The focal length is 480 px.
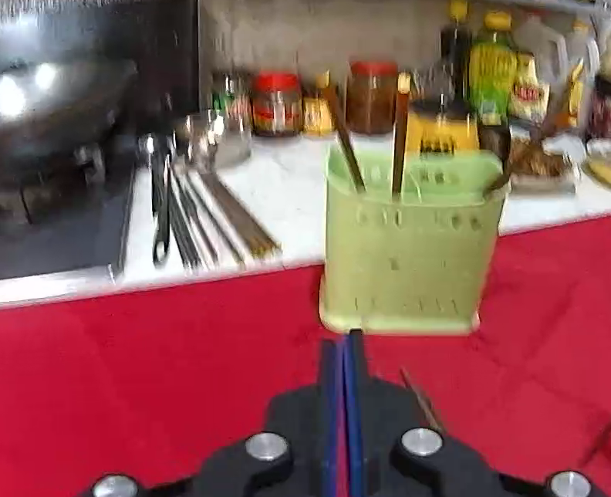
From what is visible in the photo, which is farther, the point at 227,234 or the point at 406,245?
the point at 227,234

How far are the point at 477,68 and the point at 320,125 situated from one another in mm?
334

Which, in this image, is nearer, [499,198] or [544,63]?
[499,198]

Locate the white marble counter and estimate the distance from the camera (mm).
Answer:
[289,189], 639 mm

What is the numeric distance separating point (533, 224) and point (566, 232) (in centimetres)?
4.6

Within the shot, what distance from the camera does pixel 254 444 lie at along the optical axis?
0.081m

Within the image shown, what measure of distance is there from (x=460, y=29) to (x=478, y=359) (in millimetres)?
680

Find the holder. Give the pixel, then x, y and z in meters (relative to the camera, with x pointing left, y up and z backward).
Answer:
(410, 250), at (-0.080, -0.002, -0.354)

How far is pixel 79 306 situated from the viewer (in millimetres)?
412

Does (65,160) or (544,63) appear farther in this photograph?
(544,63)

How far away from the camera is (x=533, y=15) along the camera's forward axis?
0.801 meters

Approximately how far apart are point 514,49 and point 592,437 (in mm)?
780

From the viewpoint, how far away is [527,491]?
0.071m

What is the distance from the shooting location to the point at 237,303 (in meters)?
0.425

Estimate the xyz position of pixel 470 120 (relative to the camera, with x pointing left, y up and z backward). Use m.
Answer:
(-0.191, 0.149, -0.515)

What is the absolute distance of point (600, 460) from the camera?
0.876 ft

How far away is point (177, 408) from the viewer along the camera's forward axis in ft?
1.055

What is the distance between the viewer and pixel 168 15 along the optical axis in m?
0.694

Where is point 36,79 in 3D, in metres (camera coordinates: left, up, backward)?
(0.426, 0.259, -0.627)
